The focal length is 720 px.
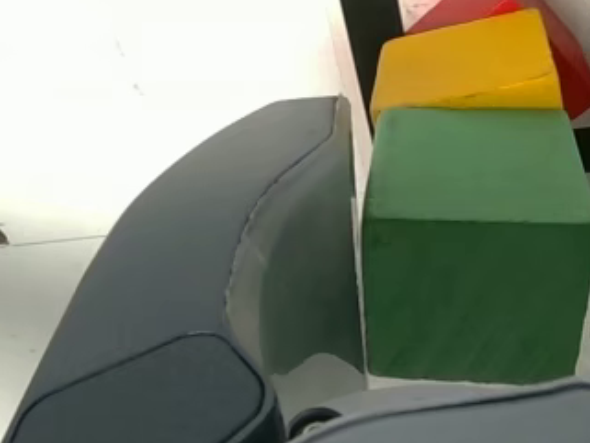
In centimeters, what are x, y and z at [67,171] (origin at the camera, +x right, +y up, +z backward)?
(-8.7, 1.9, -28.1)

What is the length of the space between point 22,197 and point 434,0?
17.9cm

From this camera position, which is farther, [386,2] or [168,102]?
[168,102]

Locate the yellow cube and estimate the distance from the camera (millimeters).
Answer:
[467, 68], 152 millimeters

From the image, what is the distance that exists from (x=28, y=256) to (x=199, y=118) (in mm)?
109

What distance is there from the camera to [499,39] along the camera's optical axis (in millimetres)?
161

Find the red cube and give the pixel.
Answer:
[502,6]

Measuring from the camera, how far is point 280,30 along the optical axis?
23.1 cm

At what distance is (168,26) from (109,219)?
3.56 inches

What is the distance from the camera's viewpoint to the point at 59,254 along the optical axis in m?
0.308

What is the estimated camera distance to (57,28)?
0.245 metres

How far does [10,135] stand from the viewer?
0.275 m

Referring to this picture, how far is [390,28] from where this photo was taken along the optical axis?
224mm

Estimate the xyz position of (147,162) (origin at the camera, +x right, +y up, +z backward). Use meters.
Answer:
(-0.055, 0.022, -0.272)

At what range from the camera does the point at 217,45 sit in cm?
23.8

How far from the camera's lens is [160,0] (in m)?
0.232

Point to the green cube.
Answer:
(478, 243)

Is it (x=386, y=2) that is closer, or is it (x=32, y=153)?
(x=386, y=2)

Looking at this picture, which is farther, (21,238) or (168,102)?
(21,238)
